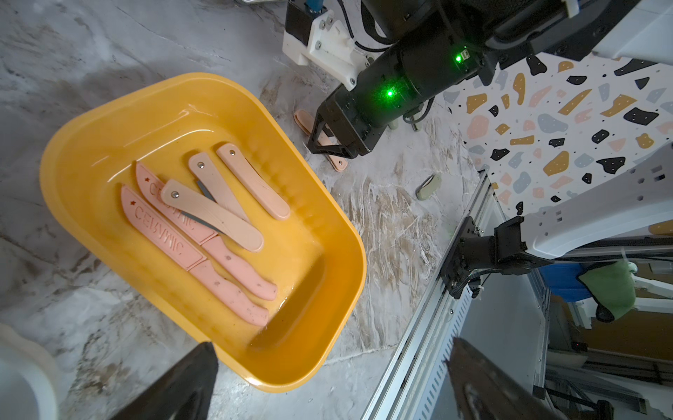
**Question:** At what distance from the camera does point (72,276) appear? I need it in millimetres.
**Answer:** 176mm

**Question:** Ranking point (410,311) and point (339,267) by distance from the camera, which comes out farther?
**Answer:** point (410,311)

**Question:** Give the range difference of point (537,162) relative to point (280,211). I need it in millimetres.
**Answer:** 348mm

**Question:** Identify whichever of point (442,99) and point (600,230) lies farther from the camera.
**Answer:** point (442,99)

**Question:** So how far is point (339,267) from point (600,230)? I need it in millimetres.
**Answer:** 363mm

